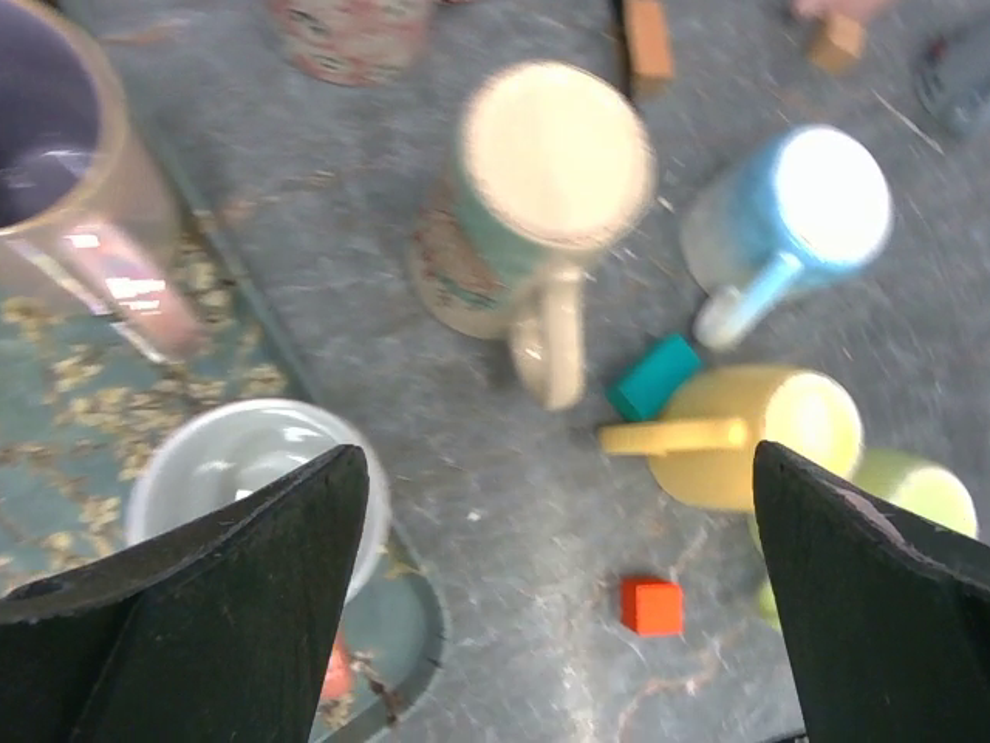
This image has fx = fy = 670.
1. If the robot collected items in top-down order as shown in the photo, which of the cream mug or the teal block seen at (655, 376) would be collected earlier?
the cream mug
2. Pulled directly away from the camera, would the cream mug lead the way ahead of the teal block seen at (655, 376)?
no
